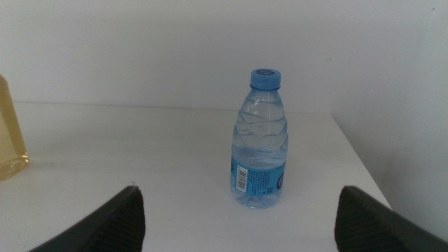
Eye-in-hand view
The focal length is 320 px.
Looking at this image, is the gripper to the left of the bottle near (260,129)? Format: JSON
Answer:
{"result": true}
Looking at this image, is the gripper to the left of the blue cap near (264,77)? Format: JSON
Answer:
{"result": true}
Considering only the image's vertical axis, to reach the bottle, which way does the blue cap near (264,77) need to move? Format: JSON
Answer:
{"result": "down"}
